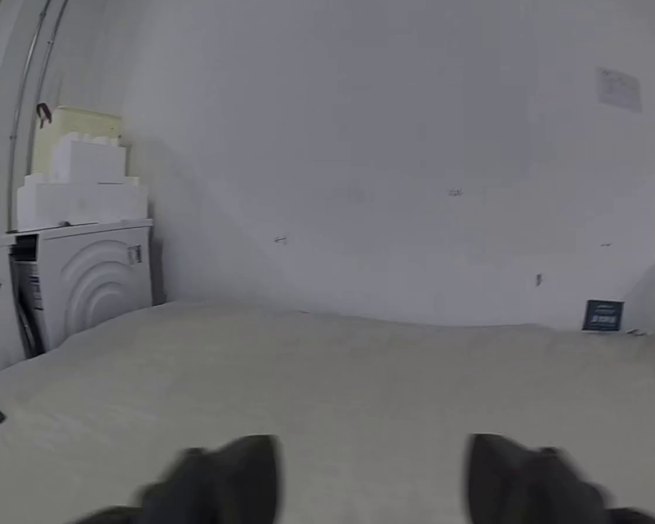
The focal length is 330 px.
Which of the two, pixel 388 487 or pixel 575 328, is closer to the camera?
pixel 388 487

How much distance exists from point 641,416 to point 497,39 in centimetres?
126.9

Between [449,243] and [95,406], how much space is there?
1.112 m

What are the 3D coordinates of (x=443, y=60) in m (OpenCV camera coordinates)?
(0.395, -0.747, 1.021)

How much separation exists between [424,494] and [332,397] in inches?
11.06

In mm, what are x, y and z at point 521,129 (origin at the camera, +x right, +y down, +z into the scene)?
(663, -485, 977)

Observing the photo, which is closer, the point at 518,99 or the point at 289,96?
the point at 518,99

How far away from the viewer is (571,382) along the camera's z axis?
583 millimetres

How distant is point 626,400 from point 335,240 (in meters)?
1.033

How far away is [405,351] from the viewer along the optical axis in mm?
821

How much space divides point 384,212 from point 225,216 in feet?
2.135

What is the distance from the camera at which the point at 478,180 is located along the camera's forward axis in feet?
3.434

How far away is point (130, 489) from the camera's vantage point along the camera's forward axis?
1.080ft

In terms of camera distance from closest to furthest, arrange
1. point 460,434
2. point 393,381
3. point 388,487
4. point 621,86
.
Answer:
point 388,487
point 460,434
point 393,381
point 621,86

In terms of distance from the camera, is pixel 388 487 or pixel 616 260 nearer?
pixel 388 487

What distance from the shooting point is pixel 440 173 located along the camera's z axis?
1.083 m

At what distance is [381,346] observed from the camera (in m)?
0.861

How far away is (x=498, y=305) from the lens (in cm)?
107.0

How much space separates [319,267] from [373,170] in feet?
1.334

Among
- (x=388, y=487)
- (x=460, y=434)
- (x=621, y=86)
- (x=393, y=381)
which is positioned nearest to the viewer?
(x=388, y=487)

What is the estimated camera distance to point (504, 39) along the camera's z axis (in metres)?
0.939

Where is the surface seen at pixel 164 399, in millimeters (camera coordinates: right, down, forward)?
(-325, 255, 564)

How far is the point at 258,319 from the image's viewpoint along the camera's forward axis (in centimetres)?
105.9
